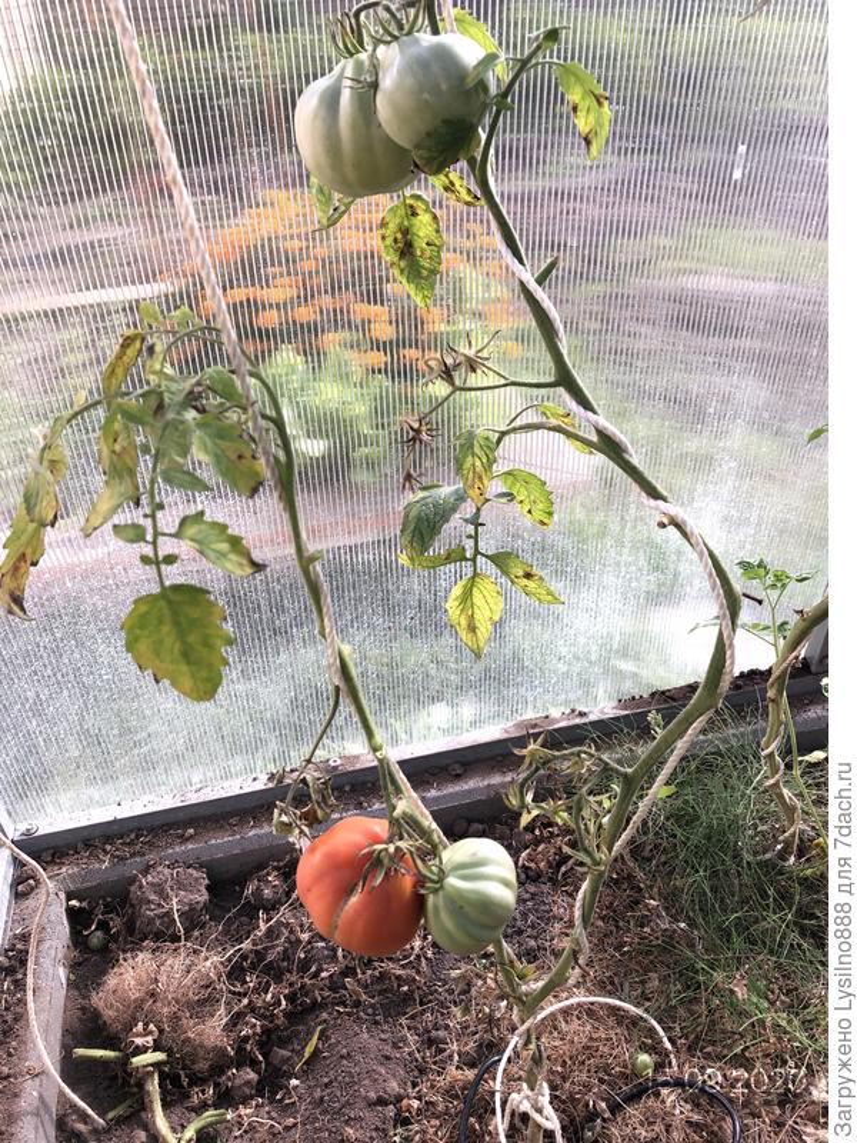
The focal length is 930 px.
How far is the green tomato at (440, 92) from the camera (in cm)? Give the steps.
Endpoints: (413, 34), (413, 151)
Real span ~ 7.7 cm
Span in pixels = 151 - 34 = 117 px
Distance = focal length * real span / span in pixels = 930 * 7.7 / 117 = 61.2 cm
